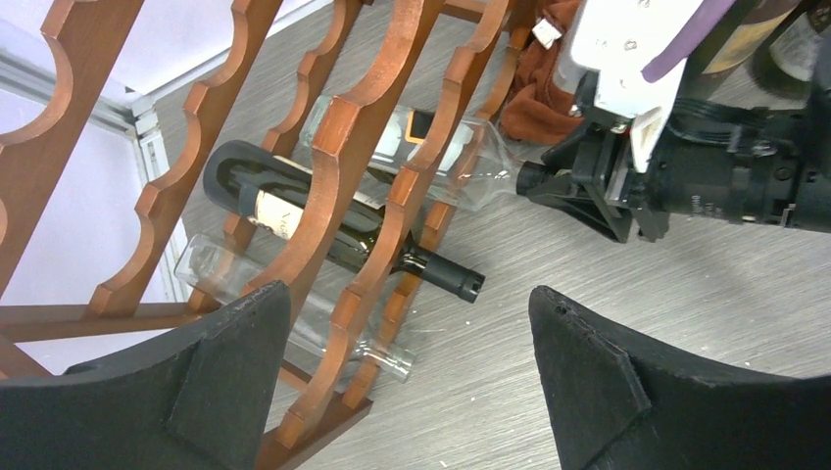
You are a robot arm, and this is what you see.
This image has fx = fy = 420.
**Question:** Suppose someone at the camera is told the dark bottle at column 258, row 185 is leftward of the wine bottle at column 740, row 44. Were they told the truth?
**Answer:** yes

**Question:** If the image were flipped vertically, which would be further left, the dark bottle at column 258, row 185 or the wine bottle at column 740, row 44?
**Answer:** the dark bottle

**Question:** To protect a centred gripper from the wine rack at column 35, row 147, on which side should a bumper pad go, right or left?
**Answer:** left

